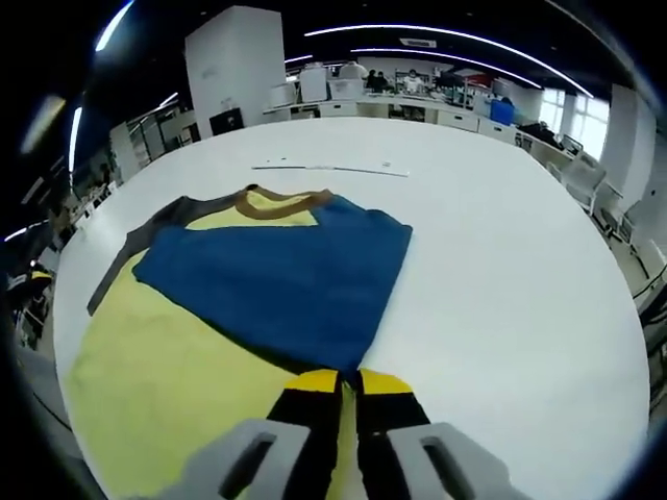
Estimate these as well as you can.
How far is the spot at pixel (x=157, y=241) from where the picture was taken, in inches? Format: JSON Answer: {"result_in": 7.9}
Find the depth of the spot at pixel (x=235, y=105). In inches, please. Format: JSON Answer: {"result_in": 71.4}
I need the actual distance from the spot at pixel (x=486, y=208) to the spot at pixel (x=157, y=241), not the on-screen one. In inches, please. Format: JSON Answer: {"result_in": 16.7}
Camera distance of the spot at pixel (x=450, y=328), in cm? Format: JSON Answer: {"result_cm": 13.3}
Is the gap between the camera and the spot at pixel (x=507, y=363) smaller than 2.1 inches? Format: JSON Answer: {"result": false}
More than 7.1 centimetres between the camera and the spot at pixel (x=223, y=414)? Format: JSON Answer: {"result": true}
